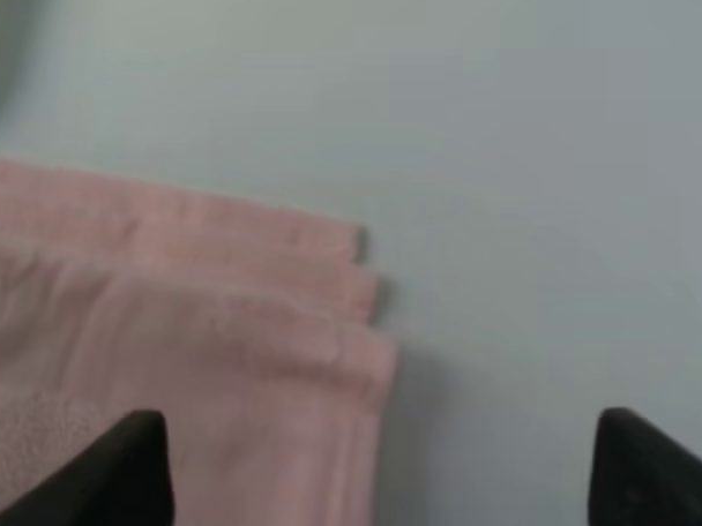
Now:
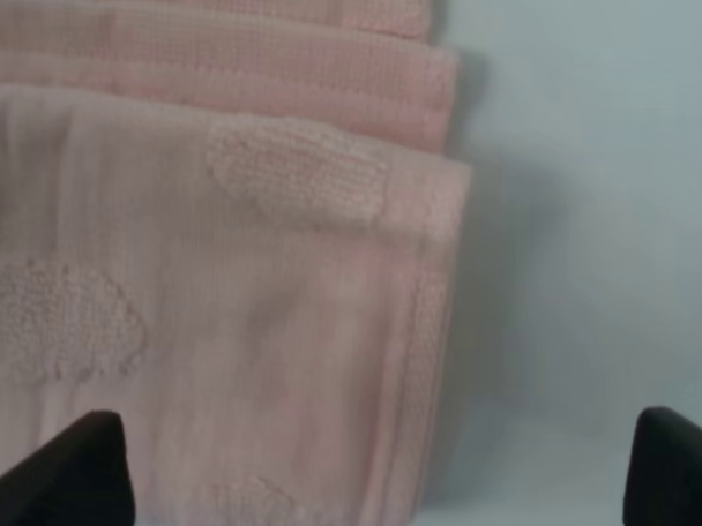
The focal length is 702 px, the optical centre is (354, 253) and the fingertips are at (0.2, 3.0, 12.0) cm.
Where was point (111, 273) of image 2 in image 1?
[107, 408]
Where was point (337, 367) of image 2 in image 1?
[293, 492]
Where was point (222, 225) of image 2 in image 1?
[213, 367]
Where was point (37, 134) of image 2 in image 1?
[78, 289]
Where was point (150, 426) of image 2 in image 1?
out of view
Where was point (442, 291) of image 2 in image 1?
[375, 429]
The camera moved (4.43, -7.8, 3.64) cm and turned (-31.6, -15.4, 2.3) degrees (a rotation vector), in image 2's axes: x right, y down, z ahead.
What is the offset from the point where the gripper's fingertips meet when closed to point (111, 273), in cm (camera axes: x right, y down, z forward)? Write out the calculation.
Same point in image 1: (107, 408)
Lens distortion: small
Corrected for the turn = (107, 408) rotated by (31.6, 15.4, -2.3) degrees = (303, 15)
Shift in y = 15 - 273 = -258 px
Pixels from centre = 15 - 253 = -238 px
Depth = (focal length * move down - pixels from centre * move ahead) / shift = (702 * (-7.8) - (-238) * 3.64) / (-258) = (-5475.6 - (-866.32)) / (-258) = -4609.28 / (-258) = 17.9 cm
Right of the camera = (x - centre x) * depth / focal length = (111 - 354) * 17.9 / 702 = -6.2 cm
Down from the camera = (y - centre y) * depth / focal length = (273 - 253) * 17.9 / 702 = 0.5 cm
From the fingertips = (right, down, depth) - fingertips = (-6.2, 0.5, 17.9) - (0.2, 3.0, 12.0) = (-6.4, -2.5, 5.9) cm
Between the fingers? no
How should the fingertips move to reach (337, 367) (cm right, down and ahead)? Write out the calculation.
Same point in image 1: (293, 492)
Lens distortion: small
Corrected for the turn = (293, 492) rotated by (31.6, 15.4, -2.3) degrees = (489, 90)
Shift in y = 90 - 367 = -277 px
Pixels from centre = 90 - 253 = -163 px
Depth = (focal length * move down - pixels from centre * move ahead) / shift = (702 * (-7.8) - (-163) * 3.64) / (-277) = (-5475.6 - (-593.32)) / (-277) = -4882.28 / (-277) = 17.6 cm
Right of the camera = (x - centre x) * depth / focal length = (337 - 354) * 17.6 / 702 = -0.4 cm
Down from the camera = (y - centre y) * depth / focal length = (367 - 253) * 17.6 / 702 = 2.9 cm
From the fingertips = (right, down, depth) - fingertips = (-0.4, 2.9, 17.6) - (0.2, 3.0, 12.0) = (-0.6, -0.1, 5.6) cm
Between the fingers? no
